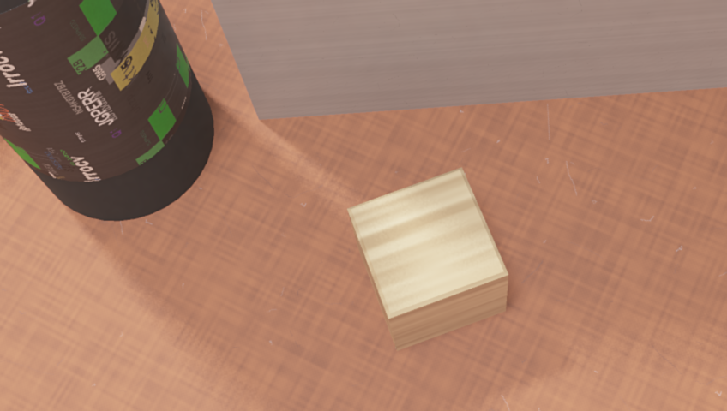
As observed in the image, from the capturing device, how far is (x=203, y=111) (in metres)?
0.438

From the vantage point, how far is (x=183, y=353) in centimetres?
41.9

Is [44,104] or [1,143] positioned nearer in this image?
[44,104]

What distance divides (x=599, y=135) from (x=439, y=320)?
0.352 feet

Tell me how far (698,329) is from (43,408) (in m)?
0.250

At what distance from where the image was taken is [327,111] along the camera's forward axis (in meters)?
0.452

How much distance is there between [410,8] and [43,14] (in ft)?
0.426

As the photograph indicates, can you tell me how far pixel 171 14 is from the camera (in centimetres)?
48.2

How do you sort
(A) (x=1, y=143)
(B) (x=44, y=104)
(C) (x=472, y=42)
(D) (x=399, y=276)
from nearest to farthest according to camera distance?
(B) (x=44, y=104) < (D) (x=399, y=276) < (C) (x=472, y=42) < (A) (x=1, y=143)

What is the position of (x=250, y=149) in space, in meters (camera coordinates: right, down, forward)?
(-0.047, -0.023, 0.451)

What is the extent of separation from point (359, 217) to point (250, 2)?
0.084 metres

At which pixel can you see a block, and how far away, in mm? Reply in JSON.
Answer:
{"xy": [430, 258], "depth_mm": 378}

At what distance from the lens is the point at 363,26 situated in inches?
15.46

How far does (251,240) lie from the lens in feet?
1.428

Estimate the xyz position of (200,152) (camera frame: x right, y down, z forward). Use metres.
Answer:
(-0.067, -0.021, 0.441)

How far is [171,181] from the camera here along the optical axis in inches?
17.01

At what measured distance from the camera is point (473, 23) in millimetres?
393
